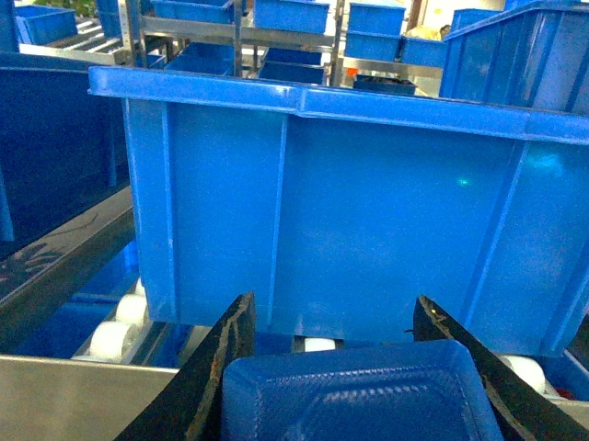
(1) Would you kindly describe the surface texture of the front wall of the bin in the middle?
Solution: It looks mostly smooth and plain, with a slight sheen.
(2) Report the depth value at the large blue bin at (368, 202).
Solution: roughly 8.8 inches
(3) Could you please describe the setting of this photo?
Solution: It looks like an industrial or warehouse-like space with bins, metal rails and rollers.
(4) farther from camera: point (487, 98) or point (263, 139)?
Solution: point (487, 98)
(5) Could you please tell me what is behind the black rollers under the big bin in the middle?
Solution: The rollers visible beneath that bin are actually white or cream rather than black.
